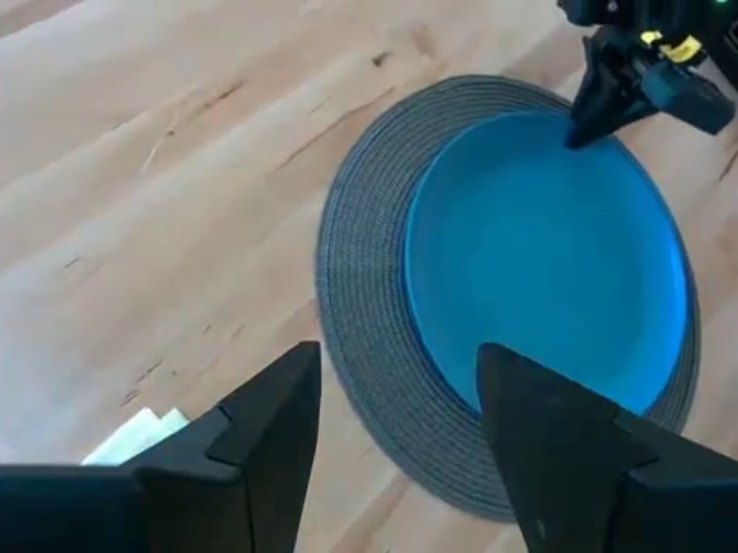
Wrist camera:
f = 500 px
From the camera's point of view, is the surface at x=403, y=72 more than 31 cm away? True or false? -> True
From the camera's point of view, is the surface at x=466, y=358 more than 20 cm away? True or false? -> True
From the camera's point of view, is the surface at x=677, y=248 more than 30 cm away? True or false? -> True
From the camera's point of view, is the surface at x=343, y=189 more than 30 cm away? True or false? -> True
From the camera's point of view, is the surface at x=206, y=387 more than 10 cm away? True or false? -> True
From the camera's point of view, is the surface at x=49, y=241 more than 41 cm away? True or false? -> False
